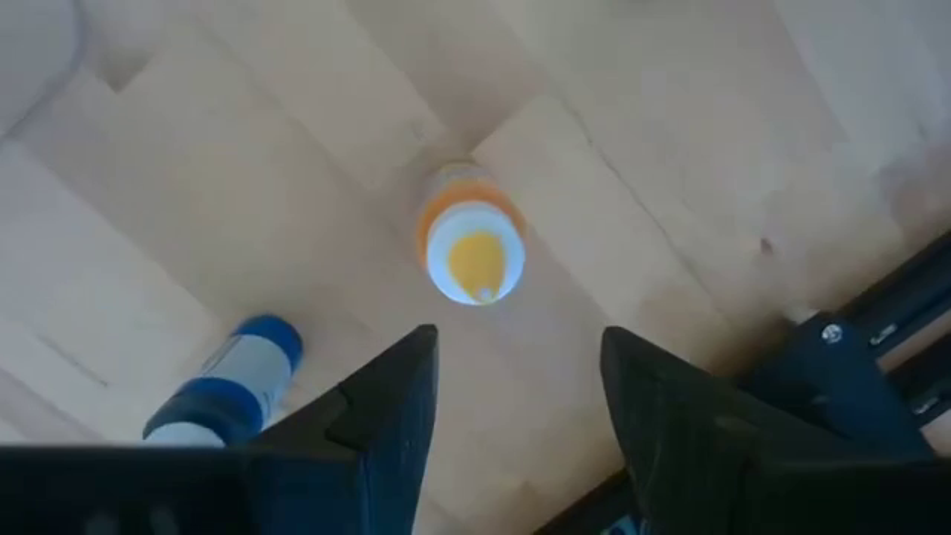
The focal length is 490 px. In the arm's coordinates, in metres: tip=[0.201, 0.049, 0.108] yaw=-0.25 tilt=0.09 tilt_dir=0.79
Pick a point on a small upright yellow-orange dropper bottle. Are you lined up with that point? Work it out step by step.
Small upright yellow-orange dropper bottle: at (471, 254)
Spot straight below the gripper: (486, 231)
Error right in the picture ≈ -0.010 m
Error up in the picture ≈ 0.016 m, after correcting for the viewing angle (in raw pixels, the point is below the landing spot)
Picture right, in the arm's axes = (cos(yaw), sin(yaw)) = (cos(-0.25), sin(-0.25)) = (0.969, -0.247)
Picture up, in the arm's axes = (-sin(yaw), cos(yaw)) = (0.247, 0.969)
Move = error right * picture right + error up * picture up = -0.010 * (0.969, -0.247) + 0.016 * (0.247, 0.969) = (-0.006, 0.018) m
Goal = tip + move = (0.201, 0.049) + (-0.006, 0.018) = (0.195, 0.067) m
Length of the move = sqrt((-0.006)^2 + 0.018^2) = 0.019 m
Lined up (within 0.02 m)? 0.019 < 0.02, so yes
